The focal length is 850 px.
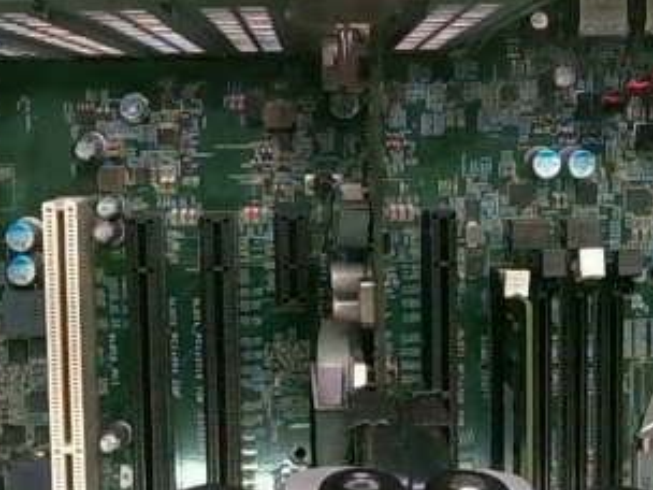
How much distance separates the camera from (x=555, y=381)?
0.244 metres

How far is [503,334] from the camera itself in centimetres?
23.2

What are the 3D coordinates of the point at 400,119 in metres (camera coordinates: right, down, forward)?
(0.021, -0.036, 0.236)

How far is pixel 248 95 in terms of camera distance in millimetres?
233

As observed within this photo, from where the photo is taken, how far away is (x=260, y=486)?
248mm

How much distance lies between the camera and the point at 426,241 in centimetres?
23.5

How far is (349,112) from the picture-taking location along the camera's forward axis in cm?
23.4

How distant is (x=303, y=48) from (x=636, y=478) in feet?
0.509

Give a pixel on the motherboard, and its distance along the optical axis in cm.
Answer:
(645, 173), 23.8 cm

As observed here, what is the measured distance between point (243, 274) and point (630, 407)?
0.385 ft

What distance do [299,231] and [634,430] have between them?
0.113 metres

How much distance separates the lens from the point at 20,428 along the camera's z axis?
9.61 inches

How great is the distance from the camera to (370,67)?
0.716 ft

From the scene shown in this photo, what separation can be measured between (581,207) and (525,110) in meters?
0.032

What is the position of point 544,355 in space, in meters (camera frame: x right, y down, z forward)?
(0.062, 0.031, 0.242)
